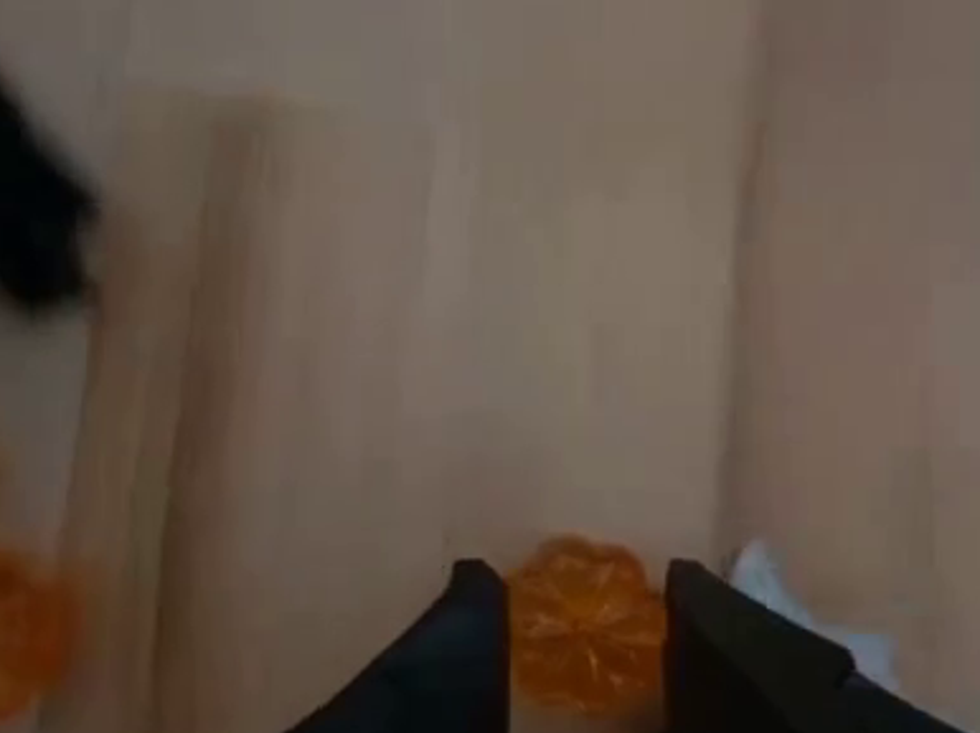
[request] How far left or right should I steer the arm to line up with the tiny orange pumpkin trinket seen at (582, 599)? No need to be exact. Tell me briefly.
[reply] Best guess: 3mm to the left.
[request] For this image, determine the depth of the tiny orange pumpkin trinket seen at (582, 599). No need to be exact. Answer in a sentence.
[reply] That's 107mm.
